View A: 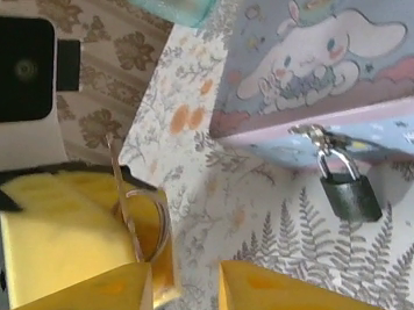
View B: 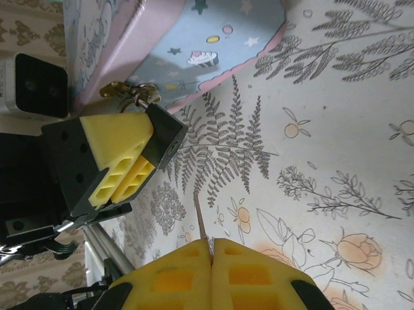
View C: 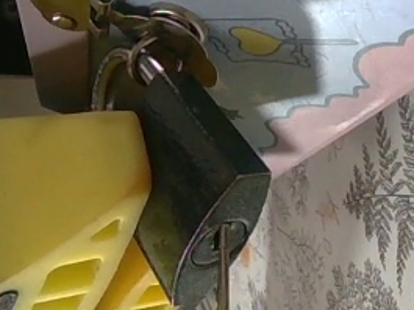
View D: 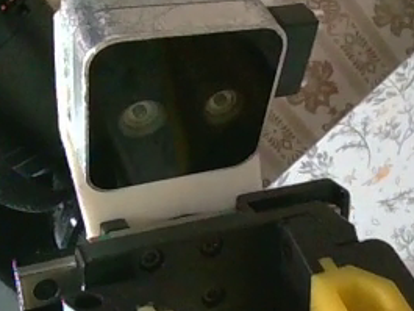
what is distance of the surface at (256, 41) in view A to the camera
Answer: ~12.7 in
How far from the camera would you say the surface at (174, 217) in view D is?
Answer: ~6.6 in
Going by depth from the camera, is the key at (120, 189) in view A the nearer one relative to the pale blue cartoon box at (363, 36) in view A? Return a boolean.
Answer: true
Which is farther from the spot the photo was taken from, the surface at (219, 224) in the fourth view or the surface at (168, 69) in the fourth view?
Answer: the surface at (219, 224) in the fourth view
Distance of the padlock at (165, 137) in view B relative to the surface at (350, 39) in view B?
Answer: ~4.2 in
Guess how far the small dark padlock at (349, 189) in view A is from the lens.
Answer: ~10.8 in
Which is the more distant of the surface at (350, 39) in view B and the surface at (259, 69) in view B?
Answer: the surface at (259, 69) in view B
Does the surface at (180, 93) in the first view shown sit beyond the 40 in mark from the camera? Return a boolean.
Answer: false
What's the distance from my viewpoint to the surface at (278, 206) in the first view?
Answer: ~14.1 in
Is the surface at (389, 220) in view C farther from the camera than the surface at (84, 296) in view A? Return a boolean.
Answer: true
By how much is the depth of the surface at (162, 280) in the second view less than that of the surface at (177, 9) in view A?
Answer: 19.7 in
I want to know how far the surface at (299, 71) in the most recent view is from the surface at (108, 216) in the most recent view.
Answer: ~2.5 in
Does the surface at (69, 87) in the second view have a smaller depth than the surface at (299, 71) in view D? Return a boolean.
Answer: false
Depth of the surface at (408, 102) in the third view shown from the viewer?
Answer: ~8.0 in
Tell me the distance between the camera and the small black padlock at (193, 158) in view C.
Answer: ~3.9 in
